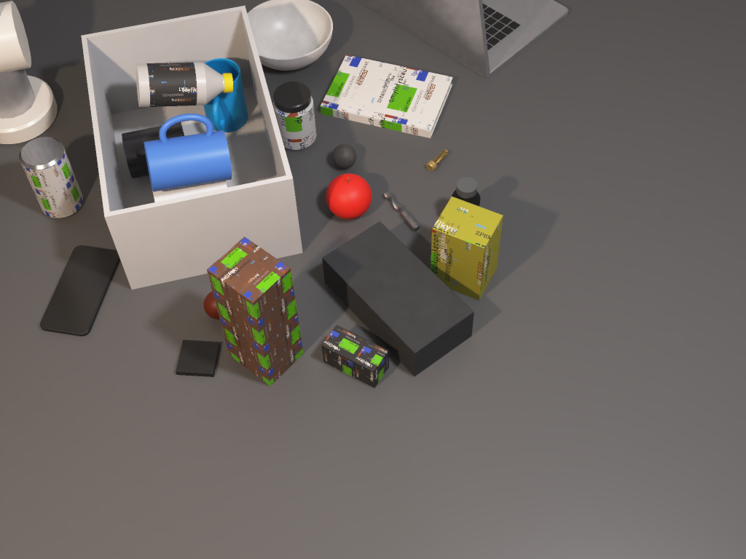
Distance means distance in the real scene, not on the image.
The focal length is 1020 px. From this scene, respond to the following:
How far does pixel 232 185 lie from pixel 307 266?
0.670 ft

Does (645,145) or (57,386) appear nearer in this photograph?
(57,386)

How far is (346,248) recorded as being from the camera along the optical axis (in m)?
1.476

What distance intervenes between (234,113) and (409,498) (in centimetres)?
71.3

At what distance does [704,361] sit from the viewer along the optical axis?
4.674 ft

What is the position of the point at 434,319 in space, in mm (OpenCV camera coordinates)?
(84, 55, 1400)

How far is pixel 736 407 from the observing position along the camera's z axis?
54.40 inches

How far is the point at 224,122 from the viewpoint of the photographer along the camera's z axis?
5.500 ft

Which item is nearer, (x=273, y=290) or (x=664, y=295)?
(x=273, y=290)

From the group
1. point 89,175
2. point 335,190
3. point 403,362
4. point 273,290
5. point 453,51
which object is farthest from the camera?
point 453,51

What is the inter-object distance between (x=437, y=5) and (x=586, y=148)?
0.341 m

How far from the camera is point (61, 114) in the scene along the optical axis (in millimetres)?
1739

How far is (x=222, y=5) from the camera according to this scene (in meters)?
1.895

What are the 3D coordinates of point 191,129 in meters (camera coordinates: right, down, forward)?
(-0.302, -0.249, 1.706)

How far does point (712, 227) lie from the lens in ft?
5.127

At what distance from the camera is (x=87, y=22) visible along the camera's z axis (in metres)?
1.877

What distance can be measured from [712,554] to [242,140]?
952 millimetres
